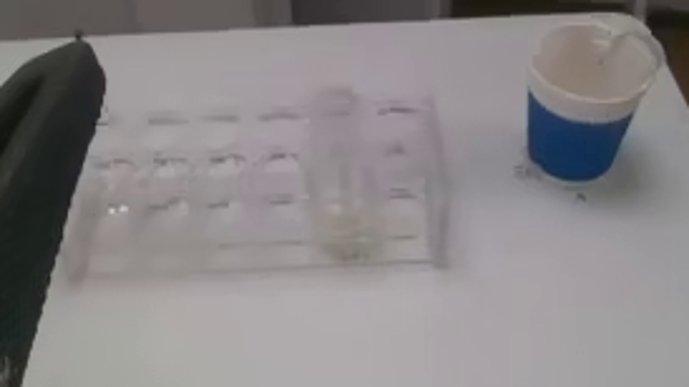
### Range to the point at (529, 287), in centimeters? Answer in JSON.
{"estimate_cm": 50.4}

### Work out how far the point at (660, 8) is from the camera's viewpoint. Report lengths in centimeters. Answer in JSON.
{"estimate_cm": 171.5}

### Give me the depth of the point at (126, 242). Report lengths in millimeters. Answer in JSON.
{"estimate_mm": 533}

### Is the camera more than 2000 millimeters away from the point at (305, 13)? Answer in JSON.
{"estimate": false}

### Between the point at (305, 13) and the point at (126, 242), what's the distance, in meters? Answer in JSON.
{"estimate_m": 1.090}

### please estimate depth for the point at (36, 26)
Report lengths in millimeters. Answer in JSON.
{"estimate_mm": 1526}

